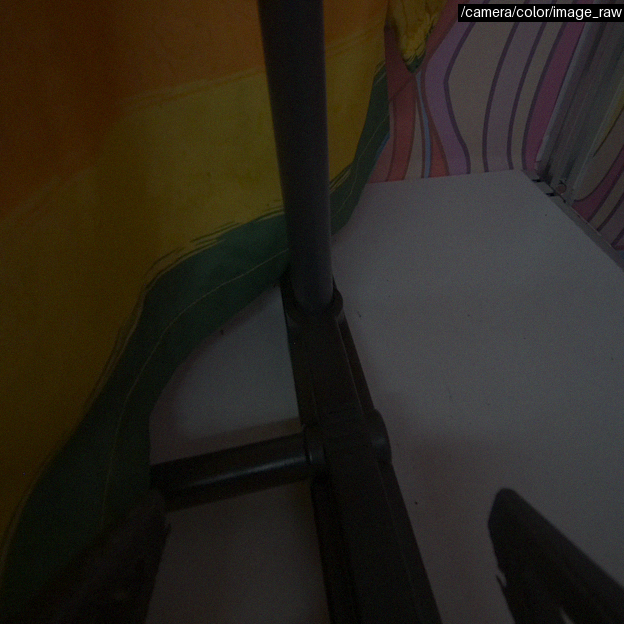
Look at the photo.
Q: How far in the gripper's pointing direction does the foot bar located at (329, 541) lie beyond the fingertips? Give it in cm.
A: Close to 2.0 cm.
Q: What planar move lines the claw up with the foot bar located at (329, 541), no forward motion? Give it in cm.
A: I'd say 0.0 cm to the right and 4.4 cm down.
